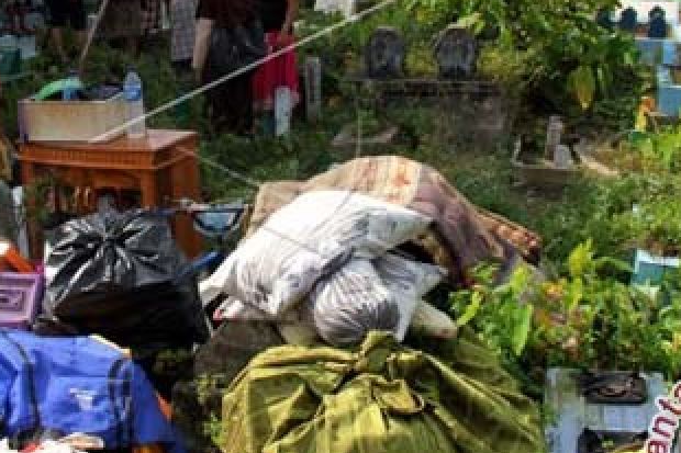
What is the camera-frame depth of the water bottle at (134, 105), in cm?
629.7
